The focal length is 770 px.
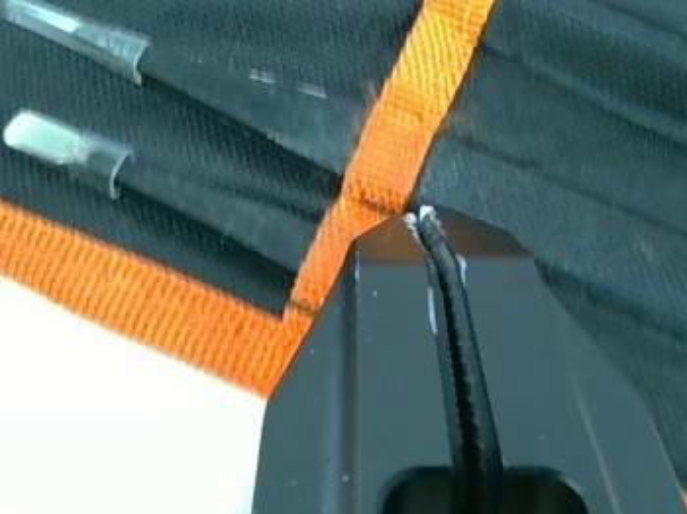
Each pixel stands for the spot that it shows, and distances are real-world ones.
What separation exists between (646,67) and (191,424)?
8.4cm

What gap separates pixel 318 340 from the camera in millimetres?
71

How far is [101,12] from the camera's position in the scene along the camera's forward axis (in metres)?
0.11

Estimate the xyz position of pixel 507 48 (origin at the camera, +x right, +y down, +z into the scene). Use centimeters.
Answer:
(2.5, -3.2, 11.7)

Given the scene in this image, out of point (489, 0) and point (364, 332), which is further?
point (489, 0)

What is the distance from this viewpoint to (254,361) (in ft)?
0.33

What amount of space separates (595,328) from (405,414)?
0.161 ft

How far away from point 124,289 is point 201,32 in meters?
0.04

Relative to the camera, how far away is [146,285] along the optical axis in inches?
4.01

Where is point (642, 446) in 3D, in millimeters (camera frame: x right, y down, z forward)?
(24, 15, 62)

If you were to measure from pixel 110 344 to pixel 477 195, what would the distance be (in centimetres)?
5.3

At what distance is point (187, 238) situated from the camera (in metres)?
0.10

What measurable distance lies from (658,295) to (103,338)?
7.4cm

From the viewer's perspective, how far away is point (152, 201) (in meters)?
0.10

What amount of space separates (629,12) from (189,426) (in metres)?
0.09

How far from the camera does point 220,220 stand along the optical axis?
103mm

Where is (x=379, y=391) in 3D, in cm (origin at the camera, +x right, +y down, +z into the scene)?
(0.3, 1.1, 6.3)

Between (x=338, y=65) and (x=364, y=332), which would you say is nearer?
(x=364, y=332)

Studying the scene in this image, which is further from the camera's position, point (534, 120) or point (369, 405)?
point (534, 120)

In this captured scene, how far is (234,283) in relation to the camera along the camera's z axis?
10.3 centimetres

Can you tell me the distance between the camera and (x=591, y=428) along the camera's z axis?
62 millimetres
